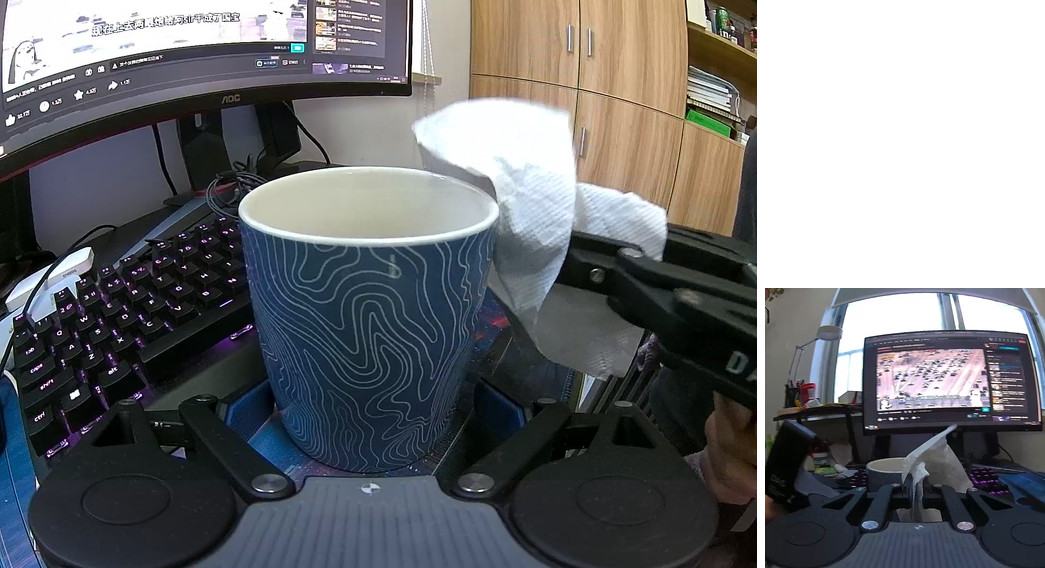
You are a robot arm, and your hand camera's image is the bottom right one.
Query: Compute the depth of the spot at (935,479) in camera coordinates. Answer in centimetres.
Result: 13 cm from the camera.
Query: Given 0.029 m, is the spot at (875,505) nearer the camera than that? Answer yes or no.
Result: no
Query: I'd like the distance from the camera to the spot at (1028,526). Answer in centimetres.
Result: 4 cm, roughly.
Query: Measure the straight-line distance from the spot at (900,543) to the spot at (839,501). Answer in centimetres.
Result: I'd say 4 cm.
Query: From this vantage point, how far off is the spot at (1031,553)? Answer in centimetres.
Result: Its depth is about 3 cm.
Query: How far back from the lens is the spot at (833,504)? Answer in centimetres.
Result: It's roughly 7 cm from the lens.
